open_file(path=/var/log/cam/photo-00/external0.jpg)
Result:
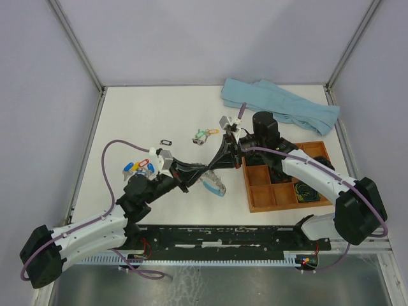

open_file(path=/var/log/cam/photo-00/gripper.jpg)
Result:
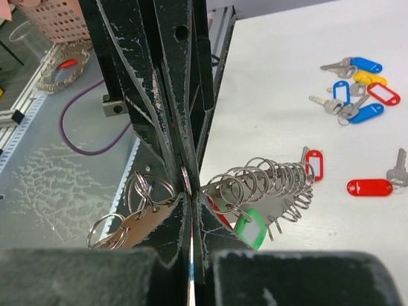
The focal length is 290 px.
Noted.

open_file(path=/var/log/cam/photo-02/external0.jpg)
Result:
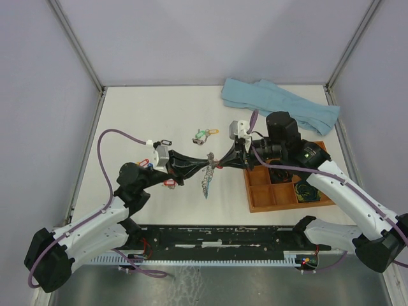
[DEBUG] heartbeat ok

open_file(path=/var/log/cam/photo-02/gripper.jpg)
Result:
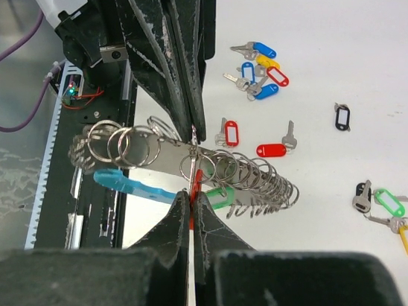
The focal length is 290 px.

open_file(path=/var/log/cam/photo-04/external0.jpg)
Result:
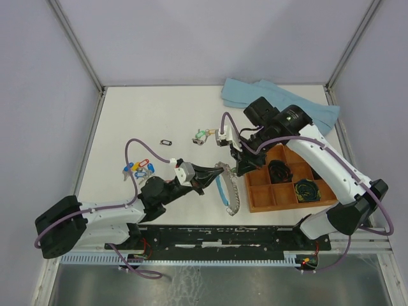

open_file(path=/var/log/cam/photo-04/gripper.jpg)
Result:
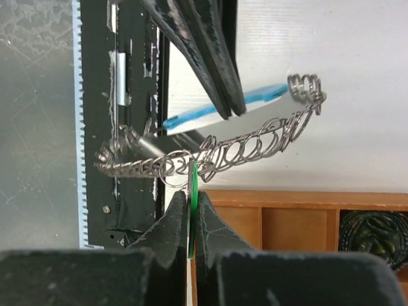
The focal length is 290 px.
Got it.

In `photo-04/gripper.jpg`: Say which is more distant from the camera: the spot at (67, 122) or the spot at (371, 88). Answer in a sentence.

Of the spot at (67, 122) and the spot at (371, 88), the one sitting further away is the spot at (67, 122).

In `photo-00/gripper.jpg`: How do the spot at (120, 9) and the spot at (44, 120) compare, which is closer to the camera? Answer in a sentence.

Of the spot at (120, 9) and the spot at (44, 120), the shallower in depth is the spot at (120, 9).

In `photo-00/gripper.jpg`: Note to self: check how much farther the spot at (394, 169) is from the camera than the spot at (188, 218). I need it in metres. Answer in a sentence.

The depth gap between the spot at (188, 218) and the farther spot at (394, 169) is 0.25 meters.

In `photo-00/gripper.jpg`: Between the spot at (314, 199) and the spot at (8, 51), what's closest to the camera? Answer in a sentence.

Between the spot at (8, 51) and the spot at (314, 199), the nearer to the camera turns out to be the spot at (314, 199).

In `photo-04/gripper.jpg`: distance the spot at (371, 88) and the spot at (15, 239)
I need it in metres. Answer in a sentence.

The actual distance between the spot at (371, 88) and the spot at (15, 239) is close to 0.57 meters.

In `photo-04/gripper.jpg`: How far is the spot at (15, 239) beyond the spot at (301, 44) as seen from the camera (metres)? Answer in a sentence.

Seen from the camera, the spot at (15, 239) lies further off than the spot at (301, 44) by about 0.13 meters.

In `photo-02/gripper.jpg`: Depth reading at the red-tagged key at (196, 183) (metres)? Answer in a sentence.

The z-distance from the camera to the red-tagged key at (196, 183) is 0.15 meters.

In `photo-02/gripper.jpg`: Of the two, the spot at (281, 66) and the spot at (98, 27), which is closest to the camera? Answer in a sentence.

Between the spot at (281, 66) and the spot at (98, 27), the one closer to the camera is the spot at (98, 27).

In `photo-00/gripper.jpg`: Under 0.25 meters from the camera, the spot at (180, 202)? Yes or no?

Yes

